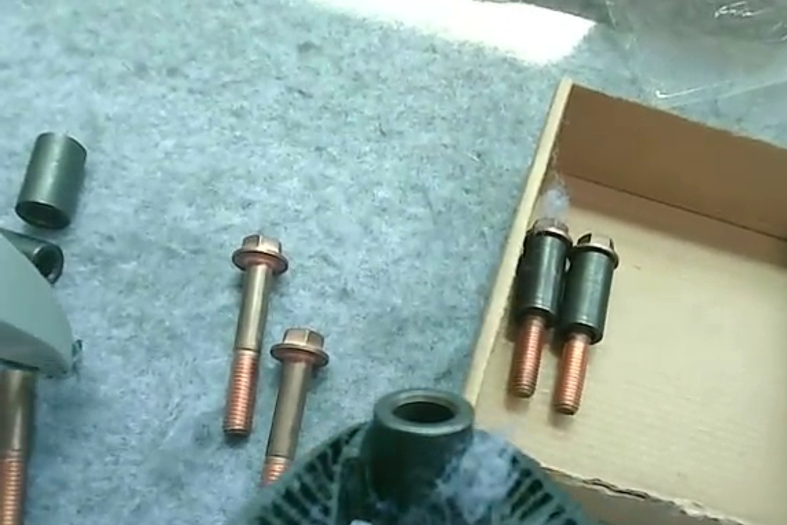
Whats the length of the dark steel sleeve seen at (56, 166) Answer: Approx. 3.7 cm.
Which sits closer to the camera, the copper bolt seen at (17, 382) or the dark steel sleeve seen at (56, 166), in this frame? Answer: The copper bolt.
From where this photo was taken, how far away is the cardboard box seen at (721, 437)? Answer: Approx. 23.7 cm.
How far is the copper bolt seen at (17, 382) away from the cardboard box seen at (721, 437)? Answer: Approx. 24.9 cm.
